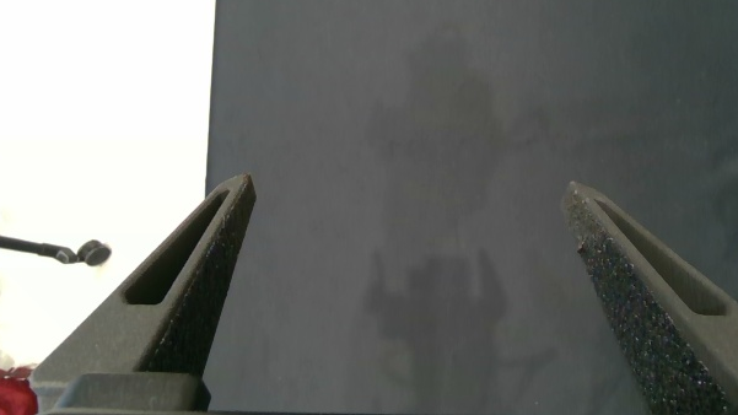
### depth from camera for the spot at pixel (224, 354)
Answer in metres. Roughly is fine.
Around 0.44m.

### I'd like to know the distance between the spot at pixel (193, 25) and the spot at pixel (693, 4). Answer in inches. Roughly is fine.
Around 22in.

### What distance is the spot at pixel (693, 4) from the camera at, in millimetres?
Around 385mm.

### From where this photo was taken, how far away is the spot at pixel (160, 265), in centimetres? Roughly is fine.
Around 9cm.

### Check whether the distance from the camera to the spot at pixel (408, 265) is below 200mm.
No.

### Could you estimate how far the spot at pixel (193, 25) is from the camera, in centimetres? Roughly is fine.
Around 49cm.

